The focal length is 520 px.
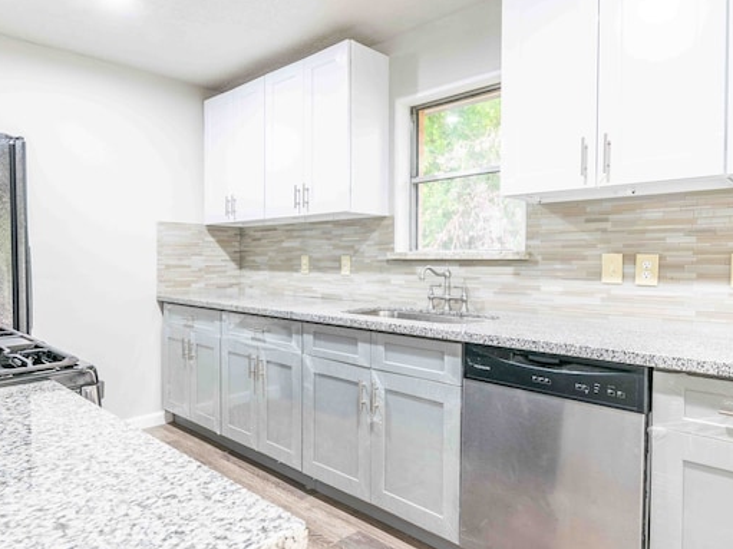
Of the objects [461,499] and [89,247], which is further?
[89,247]

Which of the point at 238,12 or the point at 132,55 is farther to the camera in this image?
the point at 132,55

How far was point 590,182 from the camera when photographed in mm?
1890

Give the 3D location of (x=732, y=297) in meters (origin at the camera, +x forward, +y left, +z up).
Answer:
(1.85, -1.31, -0.08)

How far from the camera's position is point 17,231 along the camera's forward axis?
2.81 metres

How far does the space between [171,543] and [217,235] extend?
3583 mm

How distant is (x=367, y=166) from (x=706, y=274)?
1.66 m

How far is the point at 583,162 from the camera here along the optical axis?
1903 millimetres

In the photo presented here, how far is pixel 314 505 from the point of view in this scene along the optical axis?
2.47m

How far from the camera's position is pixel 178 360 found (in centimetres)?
345

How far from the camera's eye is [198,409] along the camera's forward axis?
3260 millimetres

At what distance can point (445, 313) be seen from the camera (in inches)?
102

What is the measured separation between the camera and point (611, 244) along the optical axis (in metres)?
2.14

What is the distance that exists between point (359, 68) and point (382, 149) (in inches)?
17.6

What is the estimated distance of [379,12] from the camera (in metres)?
2.65

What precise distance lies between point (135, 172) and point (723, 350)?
3.39m

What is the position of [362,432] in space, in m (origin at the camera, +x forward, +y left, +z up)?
(2.25, 0.02, -0.68)

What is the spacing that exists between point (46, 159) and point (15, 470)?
2.94 metres

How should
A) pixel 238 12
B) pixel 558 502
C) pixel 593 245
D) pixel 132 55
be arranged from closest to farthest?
pixel 558 502
pixel 593 245
pixel 238 12
pixel 132 55

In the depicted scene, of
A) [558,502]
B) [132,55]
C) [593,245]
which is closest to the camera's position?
[558,502]

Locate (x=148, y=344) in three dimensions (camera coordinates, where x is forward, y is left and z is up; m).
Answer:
(3.58, 1.50, -0.48)

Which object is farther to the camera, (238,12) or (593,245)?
(238,12)

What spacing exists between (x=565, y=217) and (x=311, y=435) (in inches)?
60.8
